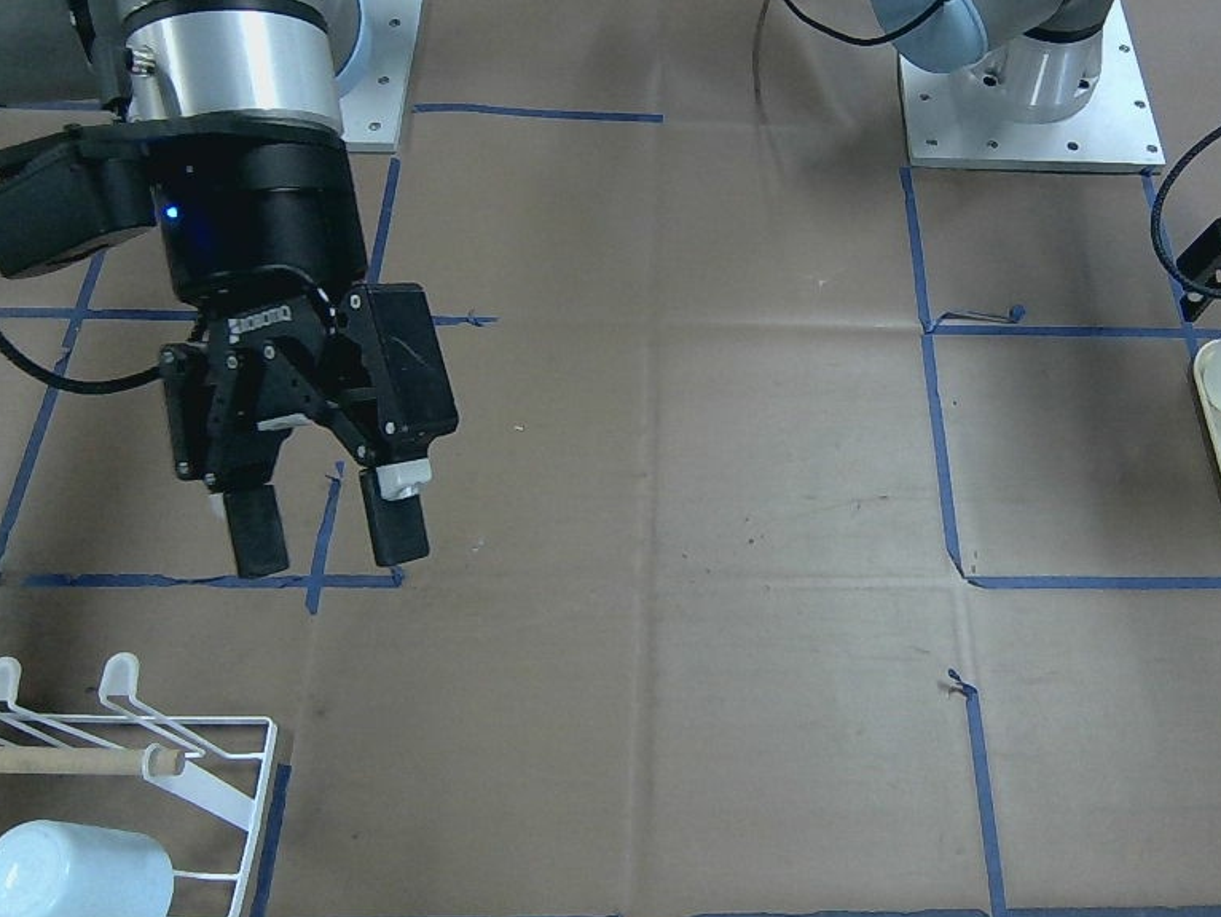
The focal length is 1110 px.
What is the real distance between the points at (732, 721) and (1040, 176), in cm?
61.2
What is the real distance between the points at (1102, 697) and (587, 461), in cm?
43.7
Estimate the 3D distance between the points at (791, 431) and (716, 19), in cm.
48.3
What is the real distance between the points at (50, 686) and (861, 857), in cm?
58.8
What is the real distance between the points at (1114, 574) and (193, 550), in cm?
71.4
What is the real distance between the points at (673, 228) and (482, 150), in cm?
20.1
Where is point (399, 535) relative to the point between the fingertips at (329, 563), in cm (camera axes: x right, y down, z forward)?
4.0, -1.6, -3.8
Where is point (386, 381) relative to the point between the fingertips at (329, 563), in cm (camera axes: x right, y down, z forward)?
4.0, -7.3, -5.1
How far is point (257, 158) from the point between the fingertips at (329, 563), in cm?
16.2
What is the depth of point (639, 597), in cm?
84.6
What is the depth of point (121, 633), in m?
0.81
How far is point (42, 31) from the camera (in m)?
0.50
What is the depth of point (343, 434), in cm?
42.0
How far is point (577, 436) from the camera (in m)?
0.91
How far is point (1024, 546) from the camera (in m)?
0.88
